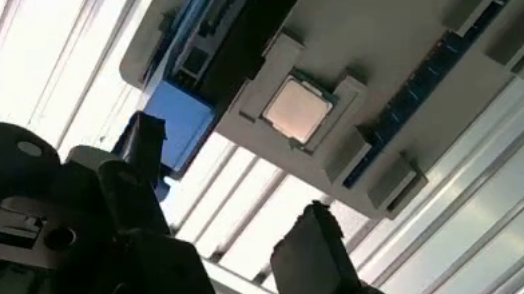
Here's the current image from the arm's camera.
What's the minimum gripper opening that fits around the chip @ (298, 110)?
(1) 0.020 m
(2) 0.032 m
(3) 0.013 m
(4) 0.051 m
2
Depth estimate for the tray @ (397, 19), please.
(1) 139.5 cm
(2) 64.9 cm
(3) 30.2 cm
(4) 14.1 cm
3
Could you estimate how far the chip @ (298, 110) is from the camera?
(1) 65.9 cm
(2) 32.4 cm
2
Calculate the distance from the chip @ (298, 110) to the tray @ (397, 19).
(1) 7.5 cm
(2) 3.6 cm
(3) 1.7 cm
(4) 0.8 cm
1
